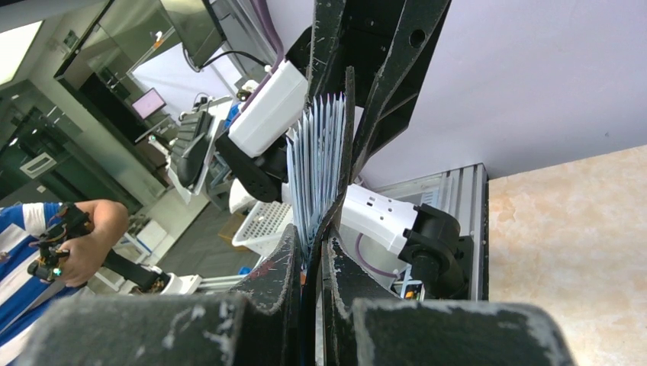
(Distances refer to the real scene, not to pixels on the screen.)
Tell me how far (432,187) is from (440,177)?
0.03m

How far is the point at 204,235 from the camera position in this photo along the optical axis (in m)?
3.74

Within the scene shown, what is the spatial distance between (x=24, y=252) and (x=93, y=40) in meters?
4.24

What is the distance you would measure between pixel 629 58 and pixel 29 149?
229.86 inches

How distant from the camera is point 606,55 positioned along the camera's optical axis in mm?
511

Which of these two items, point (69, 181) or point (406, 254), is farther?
point (69, 181)

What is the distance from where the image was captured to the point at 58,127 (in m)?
4.46

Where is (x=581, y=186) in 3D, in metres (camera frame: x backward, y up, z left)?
(-0.533, -0.002, -0.422)

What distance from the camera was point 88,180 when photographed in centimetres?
463.9

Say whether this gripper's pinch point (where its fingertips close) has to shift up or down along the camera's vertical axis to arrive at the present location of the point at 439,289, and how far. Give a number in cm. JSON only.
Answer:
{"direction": "down", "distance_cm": 13.6}

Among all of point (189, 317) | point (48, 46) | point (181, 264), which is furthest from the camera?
point (48, 46)

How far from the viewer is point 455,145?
71.2 cm

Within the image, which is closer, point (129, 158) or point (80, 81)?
point (80, 81)

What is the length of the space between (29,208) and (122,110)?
4.16 m

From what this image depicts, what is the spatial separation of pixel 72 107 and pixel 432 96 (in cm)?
528.5

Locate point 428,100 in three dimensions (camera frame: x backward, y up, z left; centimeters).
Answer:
(-66.8, 17.3, -21.2)

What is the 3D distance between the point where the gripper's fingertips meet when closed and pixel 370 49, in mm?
116

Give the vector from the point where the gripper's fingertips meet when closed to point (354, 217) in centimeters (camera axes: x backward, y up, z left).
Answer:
(-33.4, -2.7, -4.9)

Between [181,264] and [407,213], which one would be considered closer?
[407,213]

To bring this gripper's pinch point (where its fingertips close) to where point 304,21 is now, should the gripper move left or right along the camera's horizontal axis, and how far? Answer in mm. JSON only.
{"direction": "left", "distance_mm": 35}

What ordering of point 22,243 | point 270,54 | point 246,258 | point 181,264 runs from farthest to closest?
point 181,264 > point 246,258 > point 22,243 > point 270,54

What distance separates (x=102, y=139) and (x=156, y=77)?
186.3cm

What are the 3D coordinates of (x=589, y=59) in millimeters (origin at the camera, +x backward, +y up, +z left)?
(-523, 201, -427)

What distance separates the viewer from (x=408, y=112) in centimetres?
21.7

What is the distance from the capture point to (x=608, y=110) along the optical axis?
1.832ft

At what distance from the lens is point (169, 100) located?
11.549 feet

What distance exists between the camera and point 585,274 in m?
0.43
